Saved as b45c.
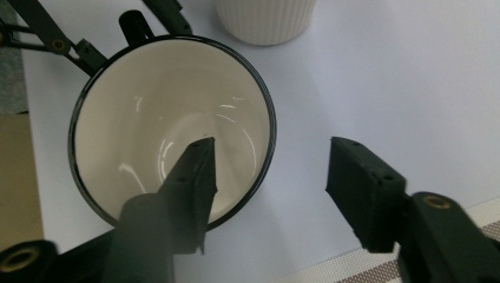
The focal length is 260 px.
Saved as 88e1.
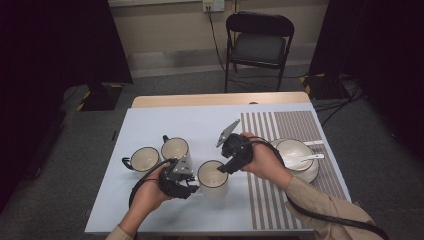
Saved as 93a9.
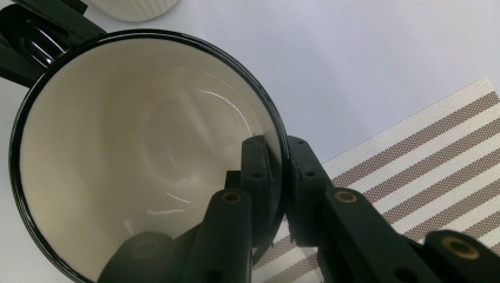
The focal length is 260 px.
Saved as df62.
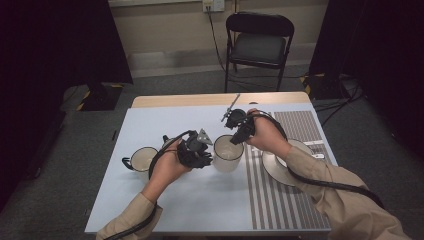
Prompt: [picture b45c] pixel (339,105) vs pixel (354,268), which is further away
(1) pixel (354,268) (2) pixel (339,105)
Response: 2

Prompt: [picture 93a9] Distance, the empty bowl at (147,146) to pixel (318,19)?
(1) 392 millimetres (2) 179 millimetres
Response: 2

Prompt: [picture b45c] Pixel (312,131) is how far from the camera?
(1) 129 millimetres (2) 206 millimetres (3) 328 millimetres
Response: 2

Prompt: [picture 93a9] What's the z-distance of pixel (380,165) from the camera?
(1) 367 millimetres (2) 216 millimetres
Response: 2

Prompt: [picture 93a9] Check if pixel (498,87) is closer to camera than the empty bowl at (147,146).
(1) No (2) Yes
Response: 1

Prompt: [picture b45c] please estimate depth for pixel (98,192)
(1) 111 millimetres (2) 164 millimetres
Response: 1

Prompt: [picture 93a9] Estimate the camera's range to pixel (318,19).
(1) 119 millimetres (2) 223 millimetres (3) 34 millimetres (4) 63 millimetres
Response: 2

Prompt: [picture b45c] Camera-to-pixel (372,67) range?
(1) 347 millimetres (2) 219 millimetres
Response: 2

